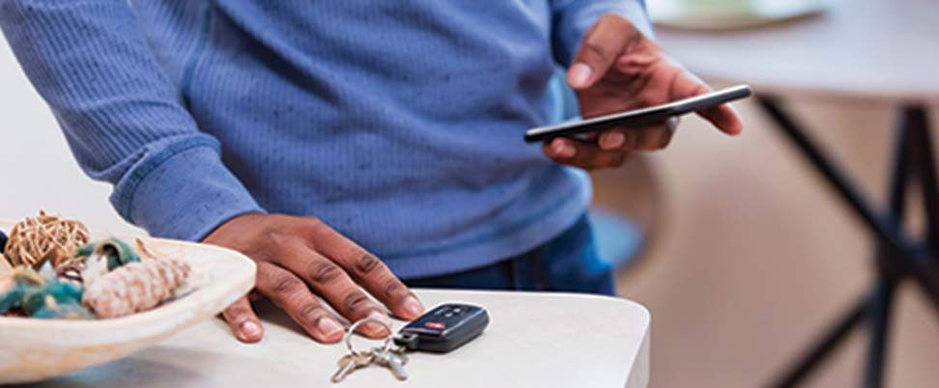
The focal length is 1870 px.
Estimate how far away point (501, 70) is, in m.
1.392
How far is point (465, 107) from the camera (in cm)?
138.5
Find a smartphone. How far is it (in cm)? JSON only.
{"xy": [639, 114], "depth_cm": 128.4}
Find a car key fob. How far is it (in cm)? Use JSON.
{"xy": [443, 328], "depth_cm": 106.0}
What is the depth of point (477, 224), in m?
1.407
